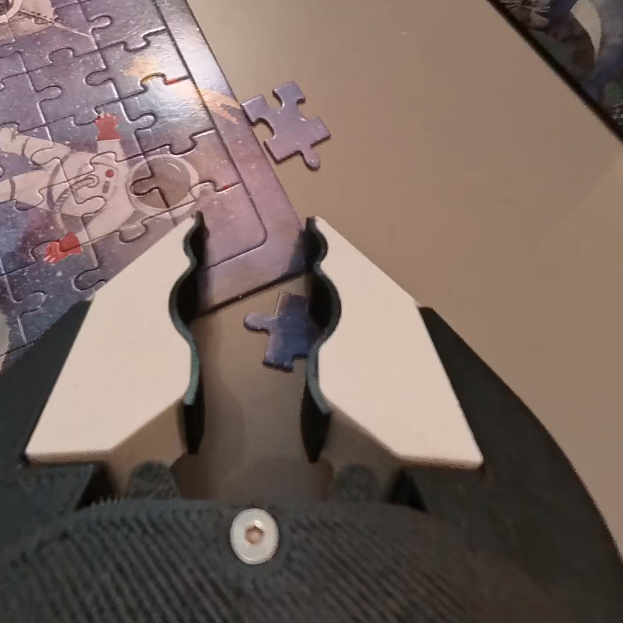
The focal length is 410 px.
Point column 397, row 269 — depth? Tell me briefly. The camera is 0.161 metres from point column 397, row 269.
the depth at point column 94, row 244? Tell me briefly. Around 0.138 metres.
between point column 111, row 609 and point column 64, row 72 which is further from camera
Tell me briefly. The farther one is point column 64, row 72.
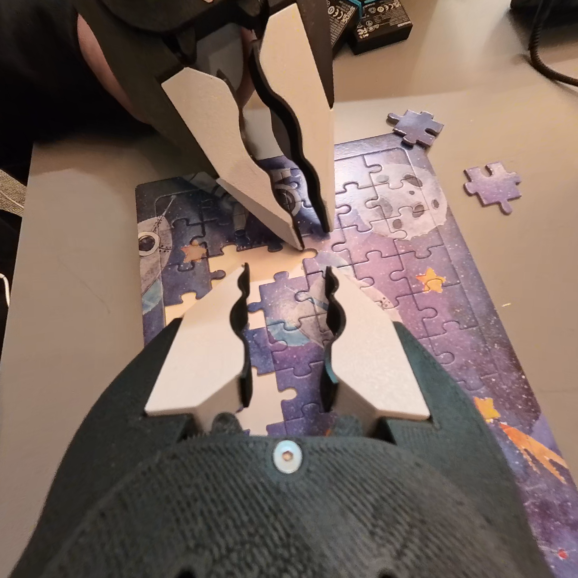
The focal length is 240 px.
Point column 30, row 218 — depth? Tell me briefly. The camera is 0.178 metres from point column 30, row 218.
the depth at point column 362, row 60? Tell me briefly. Around 0.207 metres.
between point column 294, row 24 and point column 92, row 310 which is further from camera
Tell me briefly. The farther one is point column 92, row 310.
